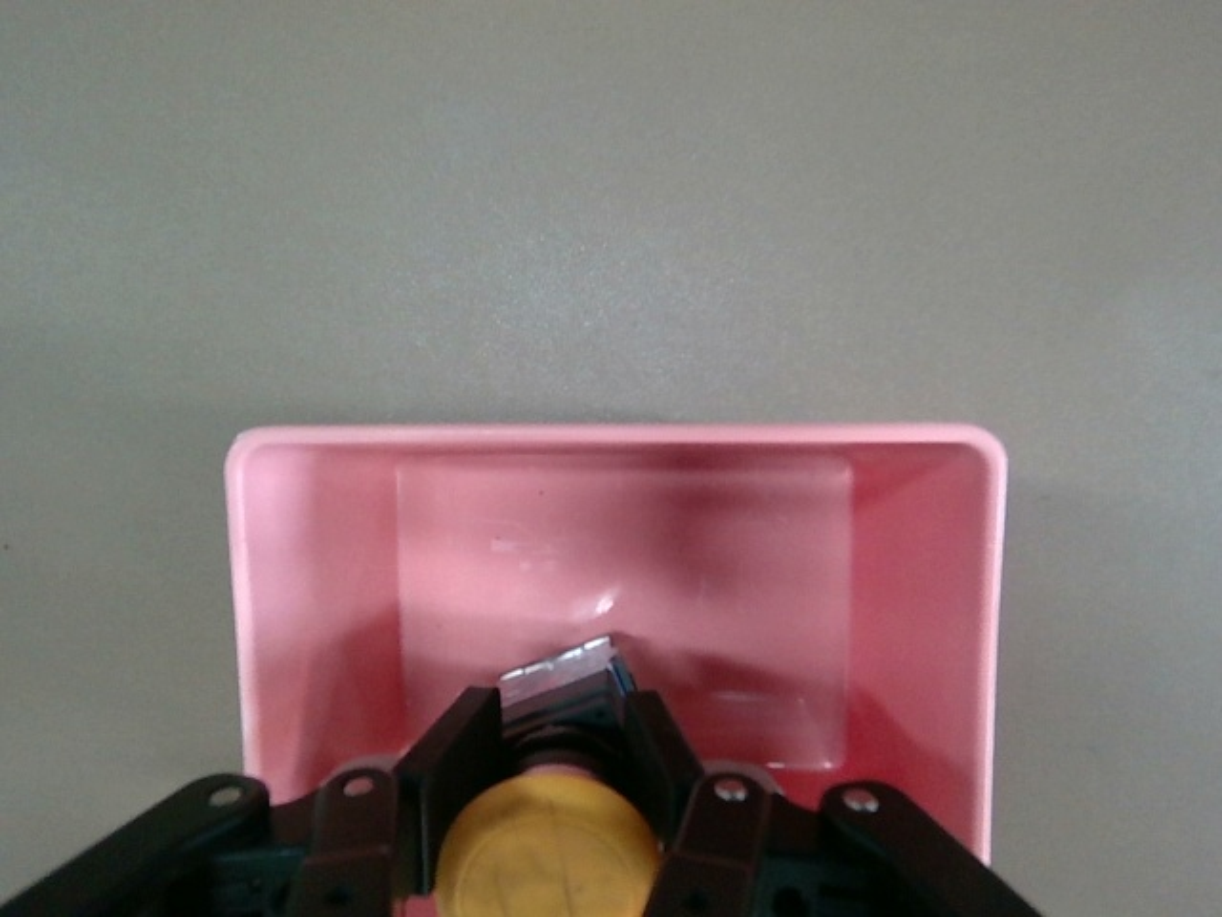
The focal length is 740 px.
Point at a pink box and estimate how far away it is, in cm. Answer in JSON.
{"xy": [787, 577], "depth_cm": 20.5}
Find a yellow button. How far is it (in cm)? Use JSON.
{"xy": [548, 845], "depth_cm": 11.4}
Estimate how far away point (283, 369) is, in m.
0.208
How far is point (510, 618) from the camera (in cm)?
20.8
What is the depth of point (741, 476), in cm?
20.3
